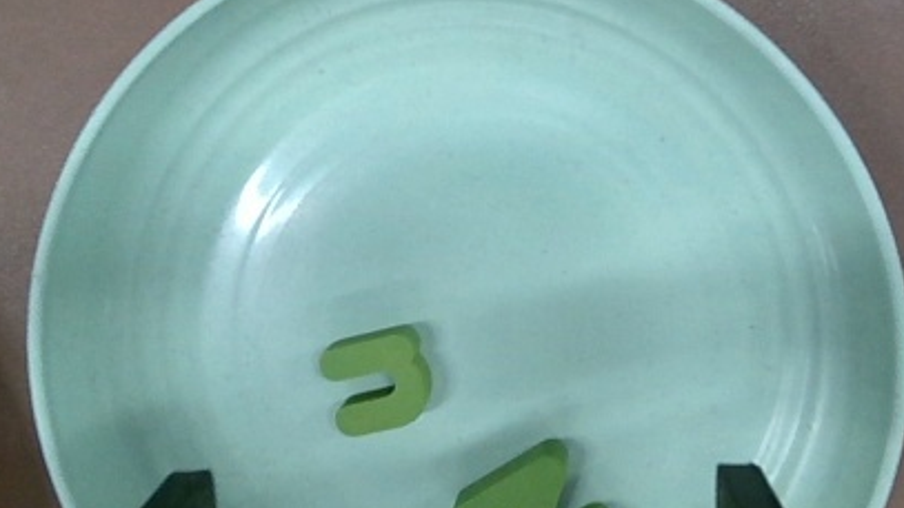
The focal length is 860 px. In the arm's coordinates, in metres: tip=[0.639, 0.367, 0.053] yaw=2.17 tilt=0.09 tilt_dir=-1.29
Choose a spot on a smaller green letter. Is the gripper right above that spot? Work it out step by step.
Smaller green letter: pixel (409, 382)
Where the gripper would land: (499, 389)
Offset right in the image ≈ -0.022 m
Offset up in the image ≈ 0.004 m
Image right, in the arm's axes = (cos(yaw), sin(yaw)) = (cos(2.17), sin(2.17)) = (-0.564, 0.826)
Image up, in the arm's axes = (-sin(yaw), cos(yaw)) = (-0.826, -0.564)
Move = offset right × image right + offset up × image up = -0.022 × (-0.564, 0.826) + 0.004 × (-0.826, -0.564) = (0.009, -0.020) m
Goal = tip + move = (0.639, 0.367) + (0.009, -0.020) = (0.648, 0.347) m
Length of the move = √(0.009² + (-0.020)²) = 0.022 m
Lined up (within 0.02 m)? 0.022 ≥ 0.02, so no
